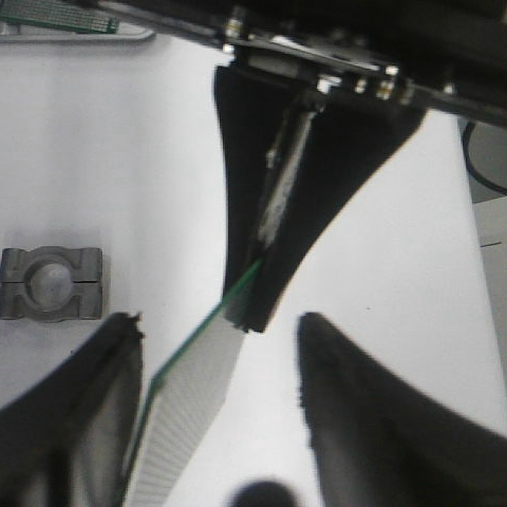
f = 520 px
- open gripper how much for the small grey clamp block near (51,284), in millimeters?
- Approximately 52 millimeters
